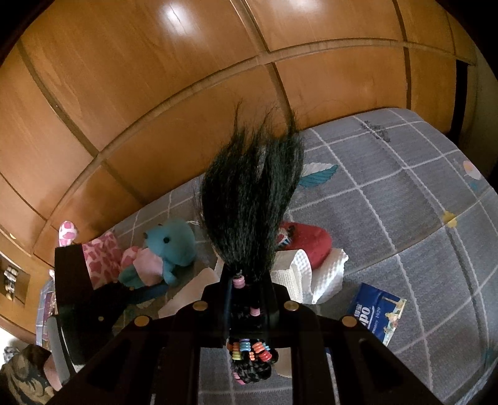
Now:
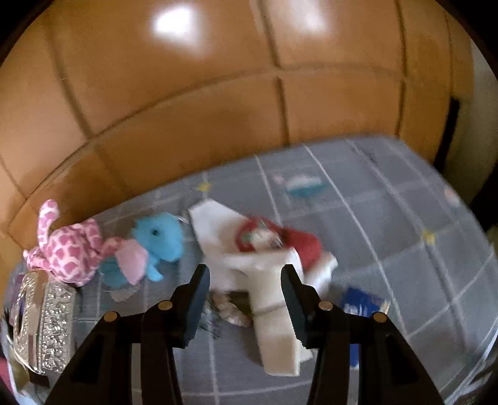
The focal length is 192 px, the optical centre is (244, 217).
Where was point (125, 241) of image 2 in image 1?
[141, 251]
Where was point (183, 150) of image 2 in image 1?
[189, 152]
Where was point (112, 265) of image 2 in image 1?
[132, 274]
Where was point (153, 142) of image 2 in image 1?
[158, 149]
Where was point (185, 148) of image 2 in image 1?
[190, 150]
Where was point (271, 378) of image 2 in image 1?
[284, 379]
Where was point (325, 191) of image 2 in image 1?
[336, 178]
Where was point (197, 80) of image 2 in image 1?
[188, 81]
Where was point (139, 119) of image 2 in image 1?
[139, 129]
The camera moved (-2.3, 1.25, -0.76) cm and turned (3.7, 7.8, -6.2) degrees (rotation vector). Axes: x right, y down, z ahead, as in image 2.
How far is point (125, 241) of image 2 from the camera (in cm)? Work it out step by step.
Match in image 1: (141, 251)
Lens distortion: too large to triangulate
Depth ~ 23.5 cm
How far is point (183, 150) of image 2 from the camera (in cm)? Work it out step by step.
Match in image 1: (189, 152)
Lens distortion: too large to triangulate
Depth ~ 35.8 cm
